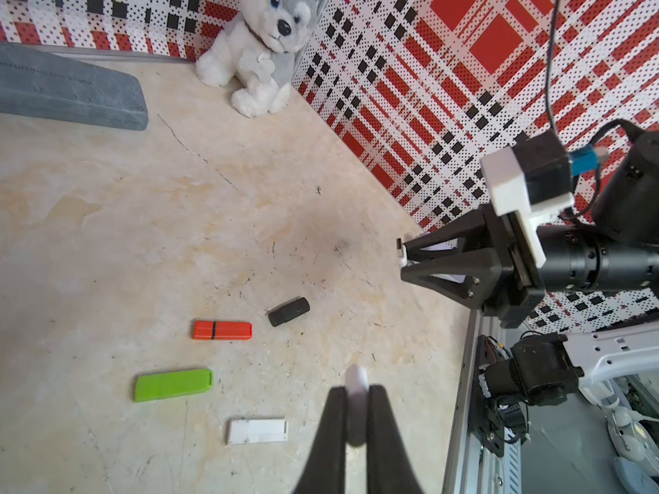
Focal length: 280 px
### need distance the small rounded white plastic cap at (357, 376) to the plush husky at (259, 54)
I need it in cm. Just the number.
50.3

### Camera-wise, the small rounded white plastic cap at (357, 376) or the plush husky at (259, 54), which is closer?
small rounded white plastic cap

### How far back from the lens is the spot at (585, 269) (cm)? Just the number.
20.9

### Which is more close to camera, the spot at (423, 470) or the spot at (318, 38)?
spot at (423, 470)

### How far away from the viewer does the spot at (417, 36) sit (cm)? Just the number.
57.6

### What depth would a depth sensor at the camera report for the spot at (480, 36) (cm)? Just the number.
52.1

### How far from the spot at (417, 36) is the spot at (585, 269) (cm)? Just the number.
57.4

